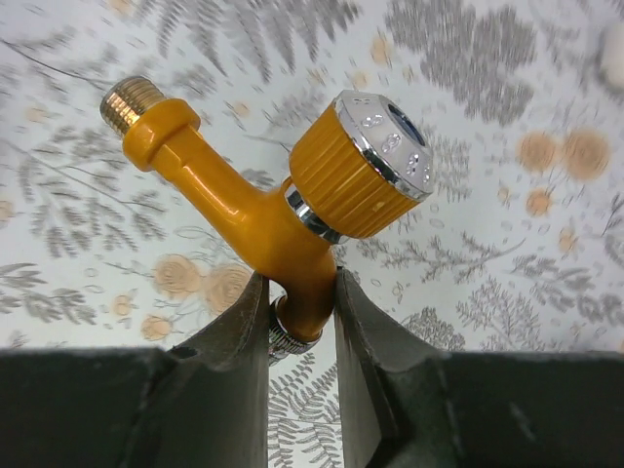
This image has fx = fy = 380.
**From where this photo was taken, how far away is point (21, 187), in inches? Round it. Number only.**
10

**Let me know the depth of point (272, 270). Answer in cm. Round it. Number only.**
13

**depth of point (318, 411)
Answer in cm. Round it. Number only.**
27

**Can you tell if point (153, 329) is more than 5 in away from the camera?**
yes

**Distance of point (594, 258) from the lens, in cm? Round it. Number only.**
30

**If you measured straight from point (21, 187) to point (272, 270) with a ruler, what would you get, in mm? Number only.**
222

